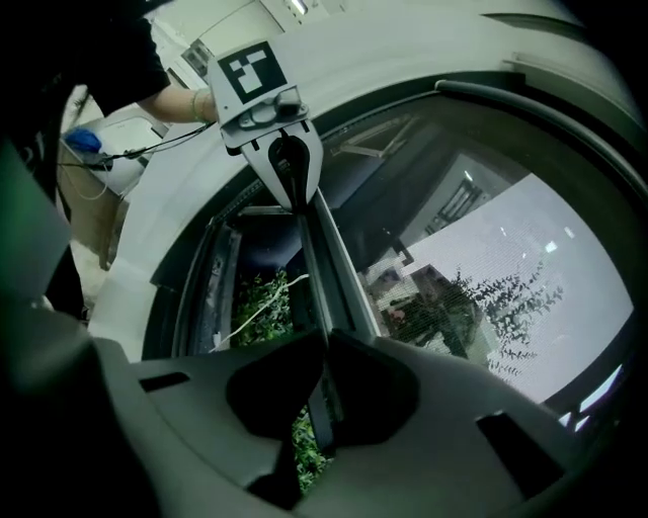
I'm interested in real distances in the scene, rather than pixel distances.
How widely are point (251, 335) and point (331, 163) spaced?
1.933 ft

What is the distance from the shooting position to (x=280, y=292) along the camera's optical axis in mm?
704

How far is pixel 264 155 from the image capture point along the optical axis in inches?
5.91

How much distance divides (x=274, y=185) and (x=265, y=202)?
0.917ft

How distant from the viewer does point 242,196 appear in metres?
0.371

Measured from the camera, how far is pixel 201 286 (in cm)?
27.7

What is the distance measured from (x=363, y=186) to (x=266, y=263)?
0.526 meters

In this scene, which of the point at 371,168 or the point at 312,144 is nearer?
the point at 312,144

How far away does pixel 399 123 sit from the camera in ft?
0.999

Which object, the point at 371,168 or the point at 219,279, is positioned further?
the point at 371,168

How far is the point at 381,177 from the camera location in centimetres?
41.0

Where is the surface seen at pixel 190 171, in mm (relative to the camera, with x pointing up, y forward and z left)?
(245, 332, 393)

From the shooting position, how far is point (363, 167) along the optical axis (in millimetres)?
394

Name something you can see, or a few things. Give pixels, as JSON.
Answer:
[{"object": "rail", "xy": [329, 264]}, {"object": "mesh", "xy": [506, 272]}]

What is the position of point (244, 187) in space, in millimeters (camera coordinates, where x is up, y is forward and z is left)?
(189, 384, 225)

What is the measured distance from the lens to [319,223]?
172mm

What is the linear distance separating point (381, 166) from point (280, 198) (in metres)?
0.358

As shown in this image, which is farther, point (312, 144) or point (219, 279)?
point (219, 279)
